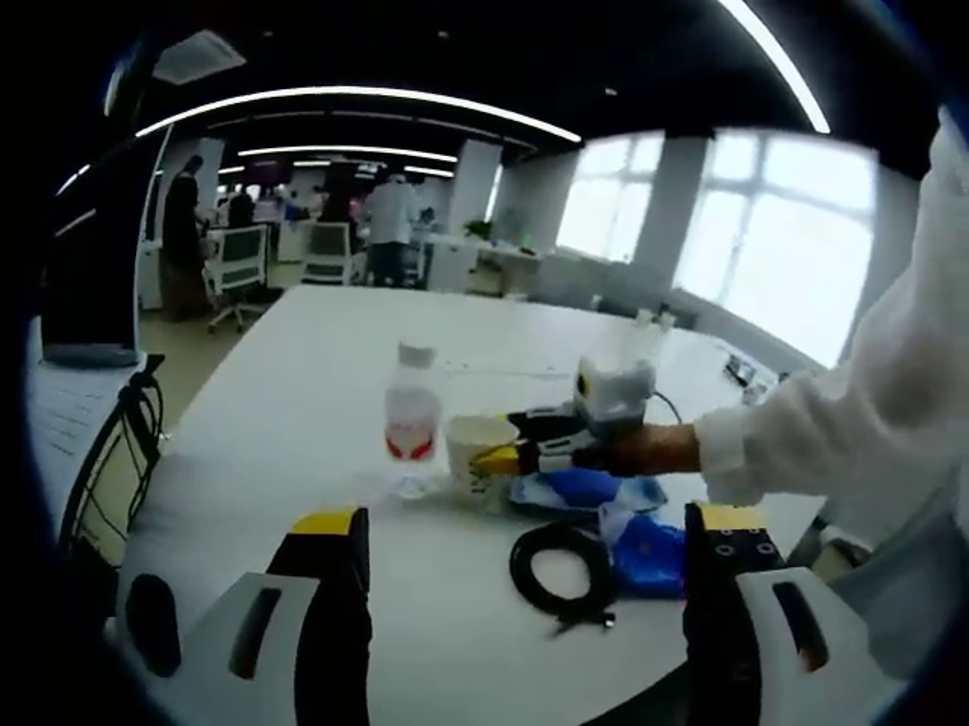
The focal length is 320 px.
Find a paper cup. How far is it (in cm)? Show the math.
Pixel: (470, 434)
Endpoints: (452, 481), (489, 418)
Apparent span = √((489 - 452)² + (481 - 418)²) = 73 px
Actual span ≈ 8.0 cm
Depth = focal length · actual span / apparent span = 320 · 8.0 / 73 = 35.1 cm
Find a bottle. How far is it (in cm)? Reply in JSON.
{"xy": [412, 404], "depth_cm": 26.9}
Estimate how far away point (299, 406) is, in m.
0.397
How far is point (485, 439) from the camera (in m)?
0.331
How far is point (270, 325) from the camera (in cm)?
58.8
